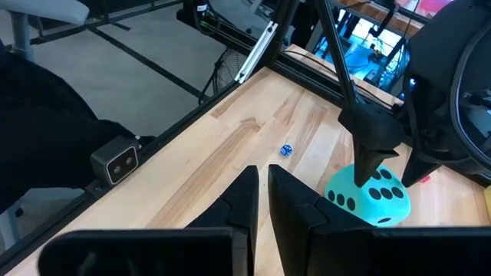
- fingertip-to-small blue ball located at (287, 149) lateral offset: 63 millimetres right
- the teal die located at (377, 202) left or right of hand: Right
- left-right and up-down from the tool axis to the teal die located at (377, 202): 156 millimetres right, 132 millimetres down
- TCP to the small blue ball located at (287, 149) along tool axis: 302 millimetres
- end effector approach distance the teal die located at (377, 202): 166 millimetres
